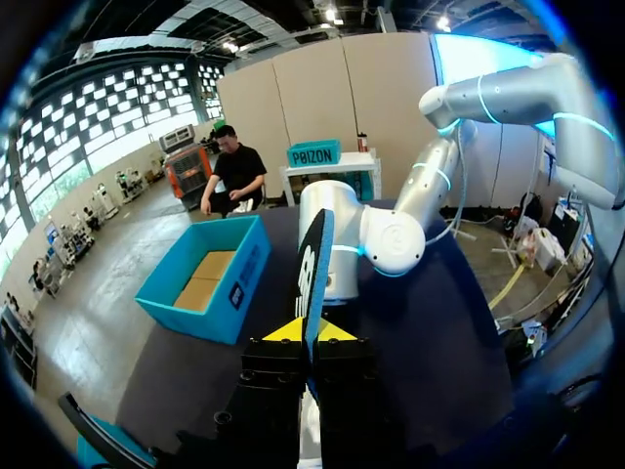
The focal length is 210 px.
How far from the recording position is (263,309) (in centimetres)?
51.3

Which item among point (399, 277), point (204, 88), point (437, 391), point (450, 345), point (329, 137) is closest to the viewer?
point (437, 391)

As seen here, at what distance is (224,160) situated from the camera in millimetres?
1727

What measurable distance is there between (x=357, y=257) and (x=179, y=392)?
0.52 m

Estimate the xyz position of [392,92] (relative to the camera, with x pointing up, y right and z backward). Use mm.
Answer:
(1327, 733, -1408)

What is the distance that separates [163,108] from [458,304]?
297.28 inches

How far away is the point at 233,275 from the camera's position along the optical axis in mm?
467

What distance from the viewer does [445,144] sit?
357 millimetres

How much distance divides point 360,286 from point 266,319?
0.849 ft

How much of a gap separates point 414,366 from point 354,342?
0.37 meters

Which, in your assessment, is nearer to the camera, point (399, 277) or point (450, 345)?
point (450, 345)

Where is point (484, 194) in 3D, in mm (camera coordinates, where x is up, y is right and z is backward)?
(509, 1987, -1694)

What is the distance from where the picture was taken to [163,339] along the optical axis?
0.45 m

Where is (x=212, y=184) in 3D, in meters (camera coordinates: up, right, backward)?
(0.500, -0.889, -1.672)

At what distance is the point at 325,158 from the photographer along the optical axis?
153.8 cm

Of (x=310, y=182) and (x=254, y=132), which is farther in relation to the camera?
(x=254, y=132)

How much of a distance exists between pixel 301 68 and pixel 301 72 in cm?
4.5

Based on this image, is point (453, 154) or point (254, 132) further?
point (254, 132)

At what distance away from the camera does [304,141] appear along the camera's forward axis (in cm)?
202.5

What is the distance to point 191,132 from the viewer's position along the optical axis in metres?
2.74

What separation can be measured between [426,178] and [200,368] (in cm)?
66.8

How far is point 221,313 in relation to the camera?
398mm

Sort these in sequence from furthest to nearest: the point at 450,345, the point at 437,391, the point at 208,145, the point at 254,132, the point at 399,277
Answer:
1. the point at 208,145
2. the point at 254,132
3. the point at 399,277
4. the point at 450,345
5. the point at 437,391
